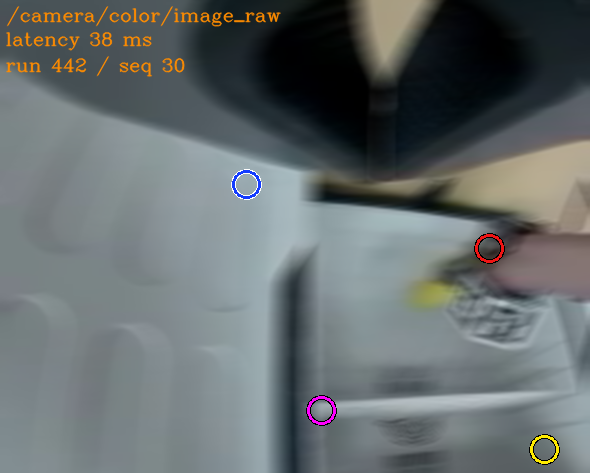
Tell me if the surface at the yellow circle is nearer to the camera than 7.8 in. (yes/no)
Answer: No
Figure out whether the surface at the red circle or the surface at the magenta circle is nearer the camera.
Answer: The surface at the magenta circle
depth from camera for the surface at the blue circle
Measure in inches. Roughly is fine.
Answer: Around 14 in
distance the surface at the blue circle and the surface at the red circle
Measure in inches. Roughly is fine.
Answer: Around 12 in
